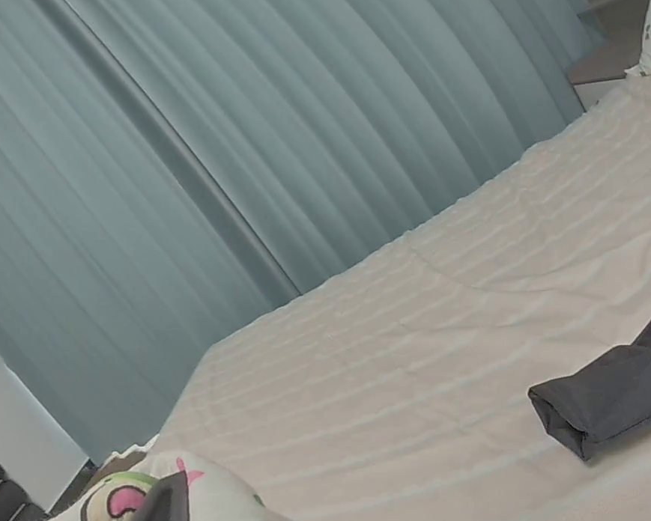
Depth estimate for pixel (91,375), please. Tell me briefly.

Estimated at 5.5 ft.

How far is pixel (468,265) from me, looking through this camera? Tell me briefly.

Somewhere near 2.6 ft.

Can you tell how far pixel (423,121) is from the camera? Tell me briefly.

That's 4.3 ft.

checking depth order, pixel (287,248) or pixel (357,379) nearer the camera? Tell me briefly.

pixel (357,379)

